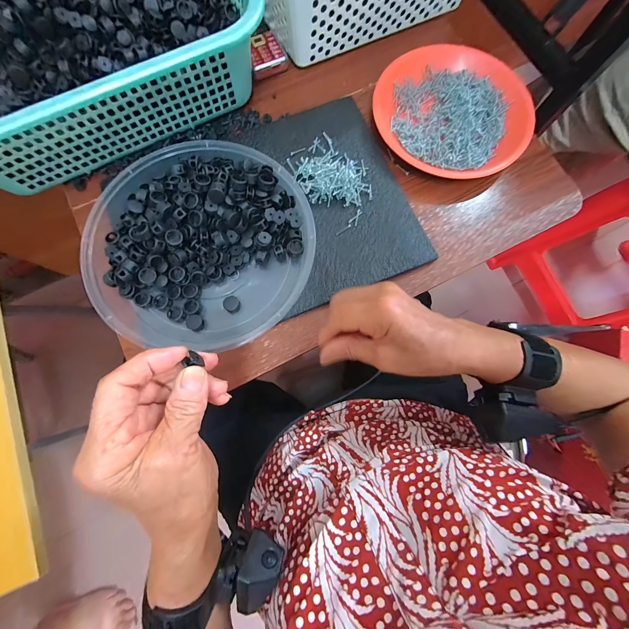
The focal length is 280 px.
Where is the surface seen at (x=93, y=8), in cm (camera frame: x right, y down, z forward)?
(-23.5, -32.6, 29.5)

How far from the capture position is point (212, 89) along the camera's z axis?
32.1 cm

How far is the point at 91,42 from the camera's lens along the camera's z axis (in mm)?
301

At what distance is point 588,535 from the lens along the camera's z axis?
0.517 ft

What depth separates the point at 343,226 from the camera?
0.33 m

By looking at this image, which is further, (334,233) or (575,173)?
(575,173)

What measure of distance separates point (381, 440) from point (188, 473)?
0.19m

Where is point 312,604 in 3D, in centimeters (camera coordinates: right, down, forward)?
(-0.1, 19.4, 18.6)

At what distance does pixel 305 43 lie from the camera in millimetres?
356

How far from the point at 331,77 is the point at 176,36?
19.9 centimetres

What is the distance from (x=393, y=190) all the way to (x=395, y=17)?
25.0cm

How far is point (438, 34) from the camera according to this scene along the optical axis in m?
0.42

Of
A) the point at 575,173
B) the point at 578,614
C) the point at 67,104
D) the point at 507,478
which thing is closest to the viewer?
the point at 578,614

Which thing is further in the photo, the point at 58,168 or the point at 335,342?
the point at 58,168

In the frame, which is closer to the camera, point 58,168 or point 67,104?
point 67,104

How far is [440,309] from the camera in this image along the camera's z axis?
85.5cm

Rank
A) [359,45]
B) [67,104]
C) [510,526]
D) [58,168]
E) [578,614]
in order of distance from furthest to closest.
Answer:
[359,45] → [58,168] → [67,104] → [510,526] → [578,614]

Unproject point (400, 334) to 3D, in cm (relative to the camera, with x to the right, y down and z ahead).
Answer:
(6.2, 1.5, 19.8)

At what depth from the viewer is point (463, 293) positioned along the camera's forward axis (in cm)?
85.4

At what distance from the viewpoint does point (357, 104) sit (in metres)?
0.38

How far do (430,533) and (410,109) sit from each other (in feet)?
1.51

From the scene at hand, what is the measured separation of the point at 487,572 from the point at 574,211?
0.40 m

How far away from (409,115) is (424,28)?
17.7 centimetres
